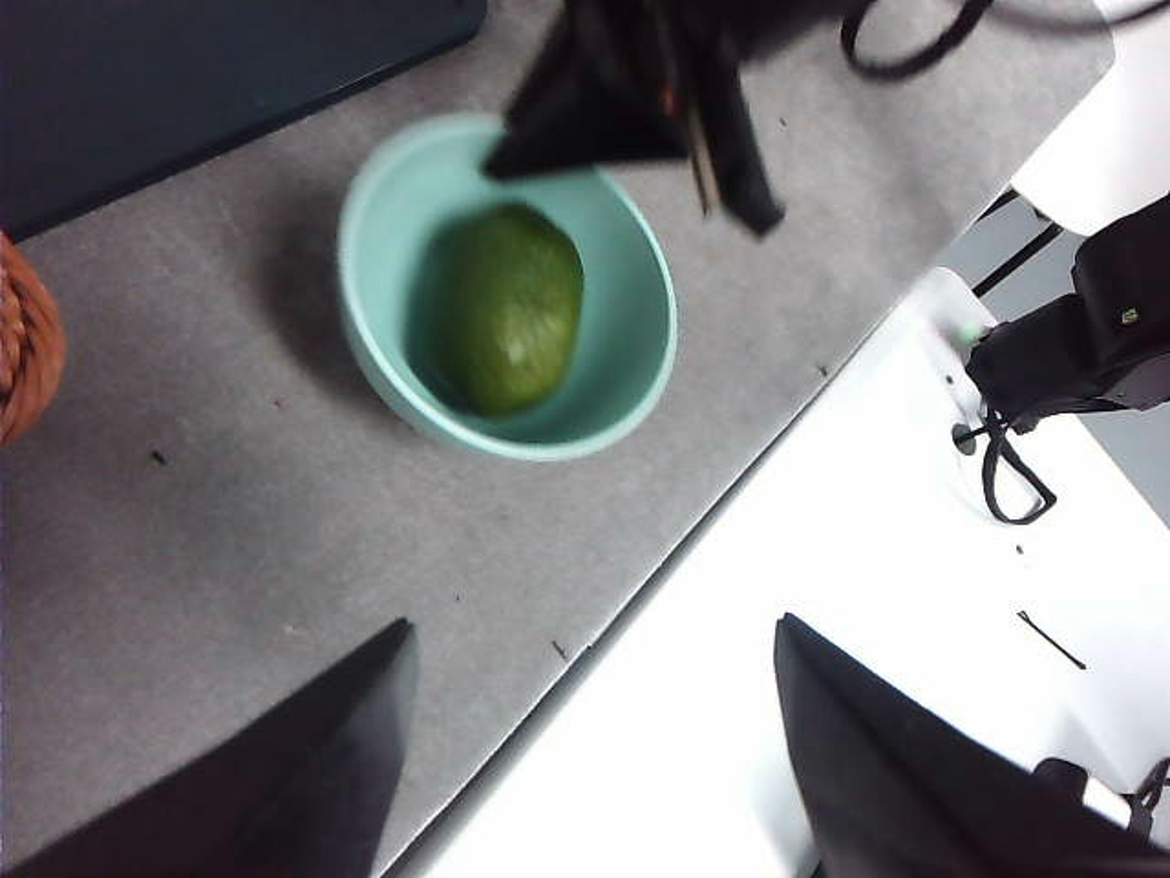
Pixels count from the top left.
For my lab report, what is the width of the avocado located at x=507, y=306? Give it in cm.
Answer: 5.2
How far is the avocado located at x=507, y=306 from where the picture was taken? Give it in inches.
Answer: 11.6
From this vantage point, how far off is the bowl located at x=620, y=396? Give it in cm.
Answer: 31.9
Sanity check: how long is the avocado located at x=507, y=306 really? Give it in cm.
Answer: 7.6
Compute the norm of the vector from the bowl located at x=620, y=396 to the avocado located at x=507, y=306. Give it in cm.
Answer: 5.6
